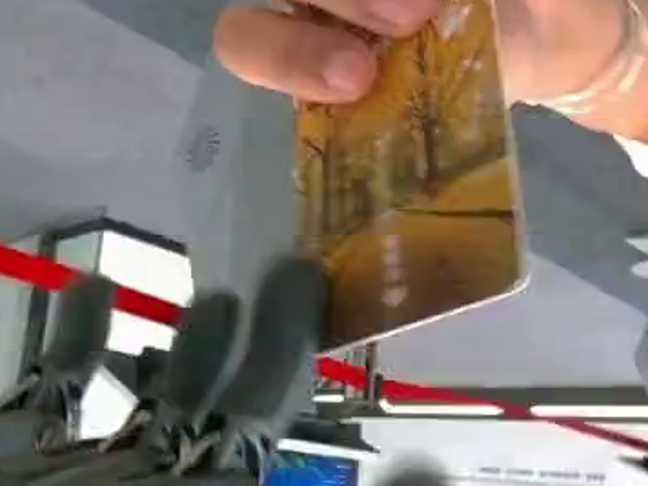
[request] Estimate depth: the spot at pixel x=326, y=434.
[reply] 134.6 centimeters
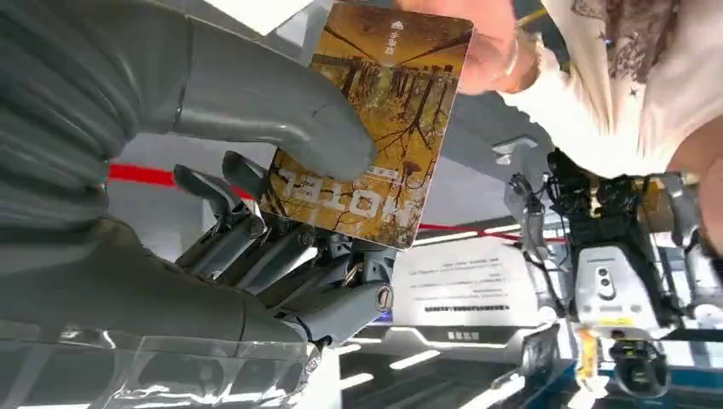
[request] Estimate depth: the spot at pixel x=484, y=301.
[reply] 683.1 centimeters
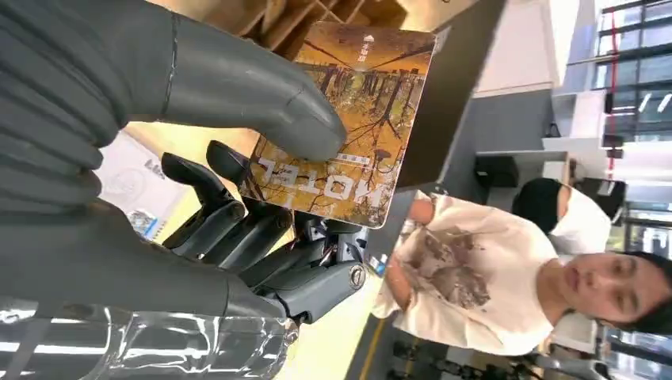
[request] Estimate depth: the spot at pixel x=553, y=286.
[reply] 84.4 centimeters
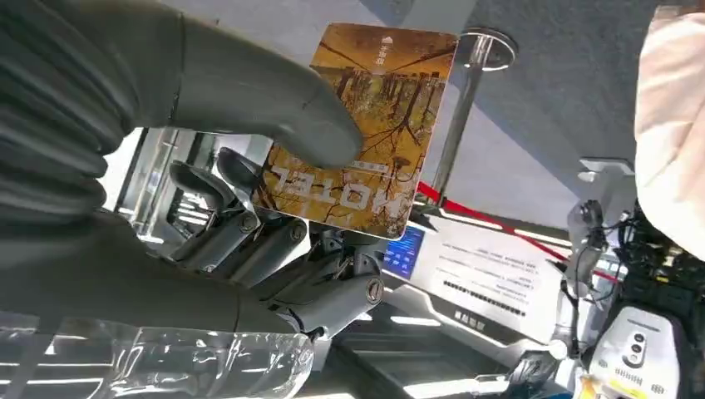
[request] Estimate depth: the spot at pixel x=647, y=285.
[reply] 141.1 centimeters
